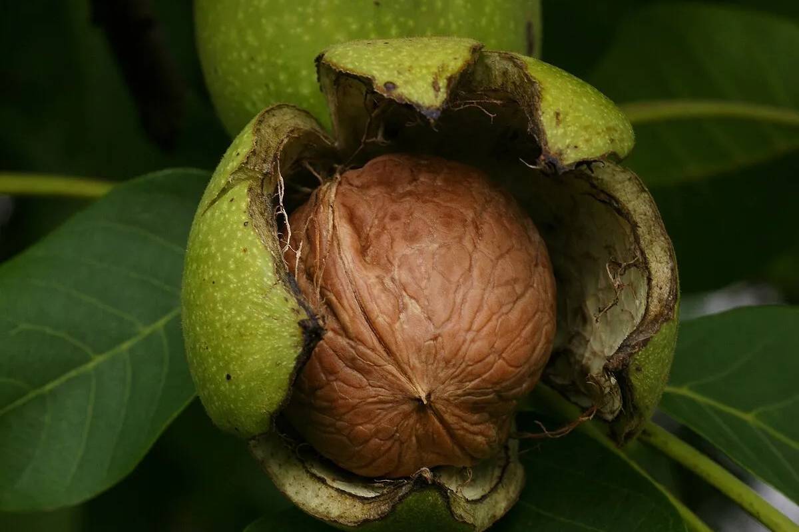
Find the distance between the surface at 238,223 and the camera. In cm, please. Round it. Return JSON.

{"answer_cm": 16}

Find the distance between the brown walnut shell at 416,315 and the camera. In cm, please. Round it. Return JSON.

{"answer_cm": 16}

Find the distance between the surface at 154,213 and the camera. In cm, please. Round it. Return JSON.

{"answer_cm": 20}

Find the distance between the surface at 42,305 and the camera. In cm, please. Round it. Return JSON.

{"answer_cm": 19}

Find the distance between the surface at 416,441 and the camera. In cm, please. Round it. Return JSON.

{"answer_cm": 16}

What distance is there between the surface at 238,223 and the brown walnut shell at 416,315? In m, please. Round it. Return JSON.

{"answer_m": 0.02}

